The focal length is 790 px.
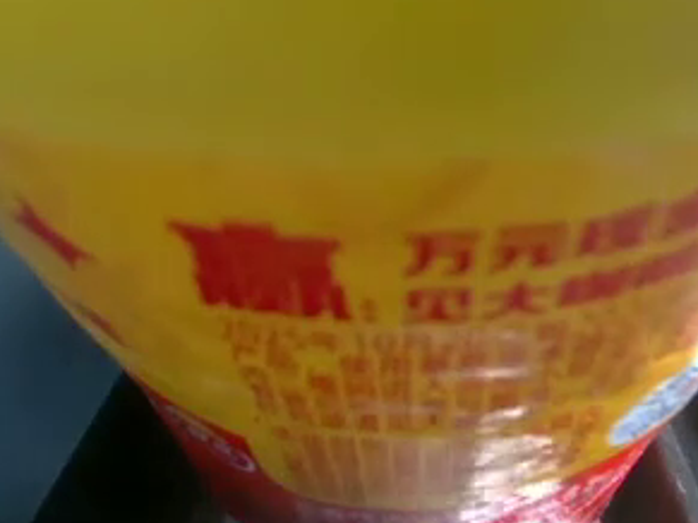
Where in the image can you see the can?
(413, 301)

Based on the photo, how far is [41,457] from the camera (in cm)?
30.0

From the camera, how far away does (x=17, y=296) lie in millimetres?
347

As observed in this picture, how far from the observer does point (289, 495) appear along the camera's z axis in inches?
2.77

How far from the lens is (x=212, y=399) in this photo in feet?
0.192

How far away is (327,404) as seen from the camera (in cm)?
5.4

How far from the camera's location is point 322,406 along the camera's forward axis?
0.178 feet

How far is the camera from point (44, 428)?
1.011 ft
